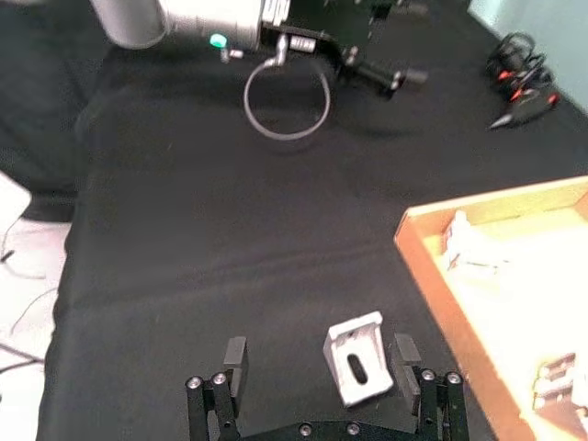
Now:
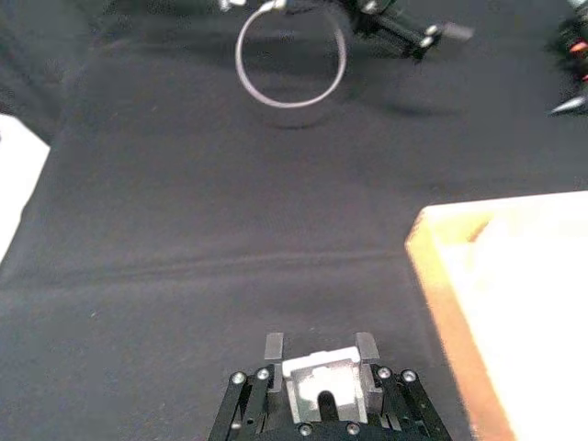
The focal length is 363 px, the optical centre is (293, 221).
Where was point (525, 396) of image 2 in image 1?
[495, 341]
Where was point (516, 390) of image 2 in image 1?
[489, 338]
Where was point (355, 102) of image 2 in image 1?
[336, 129]
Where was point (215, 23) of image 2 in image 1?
[209, 69]
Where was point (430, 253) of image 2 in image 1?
[415, 242]
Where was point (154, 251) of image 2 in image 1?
[195, 264]
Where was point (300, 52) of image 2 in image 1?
[284, 90]
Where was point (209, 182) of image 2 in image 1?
[229, 204]
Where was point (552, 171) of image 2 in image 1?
[496, 173]
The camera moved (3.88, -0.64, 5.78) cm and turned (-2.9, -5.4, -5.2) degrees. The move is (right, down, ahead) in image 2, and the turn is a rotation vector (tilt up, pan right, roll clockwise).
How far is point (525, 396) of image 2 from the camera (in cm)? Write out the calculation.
Same point in image 1: (495, 341)
Lens distortion: small
With the camera's turn undone = (495, 341) rotated by (2.9, 5.4, 5.2) degrees = (527, 347)
Disparity in y = 347 - 396 = -49 px
Pixels from centre = 347 - 221 = 126 px
Depth = (focal length · move down - pixels from centre · move ahead) / disparity = (363 · (-0.64) - 126 · 5.78) / (-49) = (-232.32 - 728.28) / (-49) = -960.6 / (-49) = 19.6 cm
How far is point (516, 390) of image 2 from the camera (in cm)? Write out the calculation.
Same point in image 1: (489, 338)
Lens distortion: small
With the camera's turn undone = (489, 338) rotated by (2.9, 5.4, 5.2) degrees = (520, 343)
Disparity in y = 343 - 390 = -47 px
Pixels from centre = 343 - 221 = 122 px
Depth = (focal length · move down - pixels from centre · move ahead) / disparity = (363 · (-0.64) - 122 · 5.78) / (-47) = (-232.32 - 705.16) / (-47) = -937.48 / (-47) = 19.9 cm
